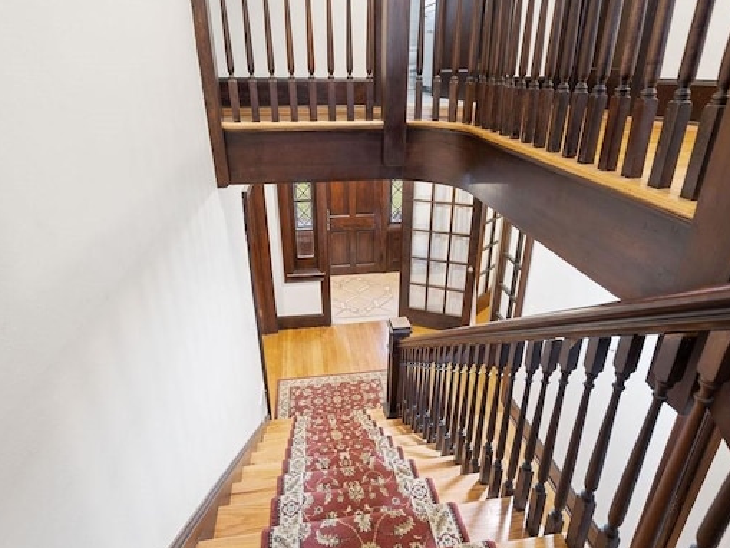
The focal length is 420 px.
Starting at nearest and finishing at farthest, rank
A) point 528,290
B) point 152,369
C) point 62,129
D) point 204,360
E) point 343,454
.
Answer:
point 62,129, point 152,369, point 204,360, point 343,454, point 528,290

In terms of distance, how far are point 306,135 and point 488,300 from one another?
145 inches

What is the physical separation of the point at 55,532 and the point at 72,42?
1.12 meters

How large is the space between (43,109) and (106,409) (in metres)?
0.76

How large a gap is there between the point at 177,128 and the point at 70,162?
0.80 m

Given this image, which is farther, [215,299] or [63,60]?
[215,299]

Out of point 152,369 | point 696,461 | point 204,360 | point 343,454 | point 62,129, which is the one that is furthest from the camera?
point 343,454

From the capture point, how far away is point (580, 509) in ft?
3.67

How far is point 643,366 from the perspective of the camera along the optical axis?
2.30 meters

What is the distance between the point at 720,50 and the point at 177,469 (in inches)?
122

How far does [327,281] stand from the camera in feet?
17.1

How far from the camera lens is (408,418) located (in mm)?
3247

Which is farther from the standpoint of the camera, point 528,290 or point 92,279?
point 528,290

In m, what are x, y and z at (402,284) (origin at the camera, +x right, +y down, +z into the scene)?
(0.46, 0.13, 5.19)

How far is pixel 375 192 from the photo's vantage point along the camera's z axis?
20.0 feet

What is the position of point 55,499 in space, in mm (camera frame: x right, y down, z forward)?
(-688, 501, 957)

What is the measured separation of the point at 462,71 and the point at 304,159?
39.0 inches

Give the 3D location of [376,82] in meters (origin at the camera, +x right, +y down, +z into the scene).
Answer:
(0.06, -1.06, 2.30)

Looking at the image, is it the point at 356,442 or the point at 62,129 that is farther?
the point at 356,442

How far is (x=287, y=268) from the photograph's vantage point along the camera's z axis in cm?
520

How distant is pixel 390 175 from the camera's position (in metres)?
2.42

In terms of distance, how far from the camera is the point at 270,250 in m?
4.76

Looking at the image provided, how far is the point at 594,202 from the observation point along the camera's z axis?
1.22 m
